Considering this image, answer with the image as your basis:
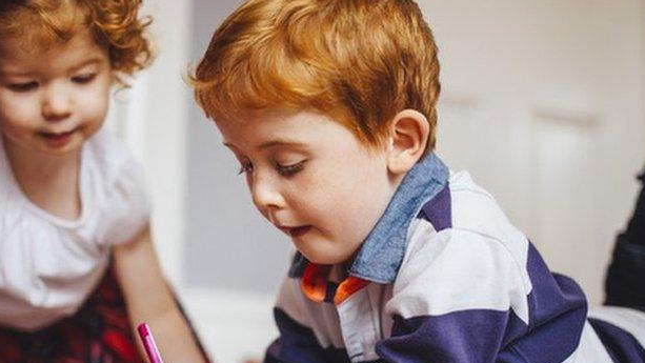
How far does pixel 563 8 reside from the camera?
7.78 feet

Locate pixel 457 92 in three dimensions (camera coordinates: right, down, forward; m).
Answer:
(0.29, -0.19, 2.14)

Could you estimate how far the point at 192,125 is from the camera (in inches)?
82.4

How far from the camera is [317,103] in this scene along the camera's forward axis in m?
0.81

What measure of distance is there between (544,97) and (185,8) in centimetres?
85

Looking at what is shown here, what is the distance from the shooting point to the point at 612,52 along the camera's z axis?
7.97 feet

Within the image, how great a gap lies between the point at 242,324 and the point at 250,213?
0.24m

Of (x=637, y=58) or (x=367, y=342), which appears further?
(x=637, y=58)

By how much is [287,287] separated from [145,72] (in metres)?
1.07

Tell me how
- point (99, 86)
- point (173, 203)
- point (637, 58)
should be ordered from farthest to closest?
point (637, 58), point (173, 203), point (99, 86)

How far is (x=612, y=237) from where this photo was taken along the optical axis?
7.44 ft

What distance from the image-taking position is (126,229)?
4.26ft

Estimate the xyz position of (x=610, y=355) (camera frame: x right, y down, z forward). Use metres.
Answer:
(0.28, 0.17, 0.98)

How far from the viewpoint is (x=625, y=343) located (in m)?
0.99

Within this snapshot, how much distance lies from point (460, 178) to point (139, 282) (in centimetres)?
59

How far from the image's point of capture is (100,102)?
1156mm

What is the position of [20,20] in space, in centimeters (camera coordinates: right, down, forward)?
(-34, -18, 108)

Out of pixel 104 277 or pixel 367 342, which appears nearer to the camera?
pixel 367 342

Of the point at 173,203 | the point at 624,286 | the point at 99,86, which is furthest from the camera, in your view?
the point at 173,203

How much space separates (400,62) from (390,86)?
0.02 meters

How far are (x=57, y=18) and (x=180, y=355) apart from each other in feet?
1.64

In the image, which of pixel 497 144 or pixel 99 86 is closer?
pixel 99 86

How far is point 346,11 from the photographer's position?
839 millimetres
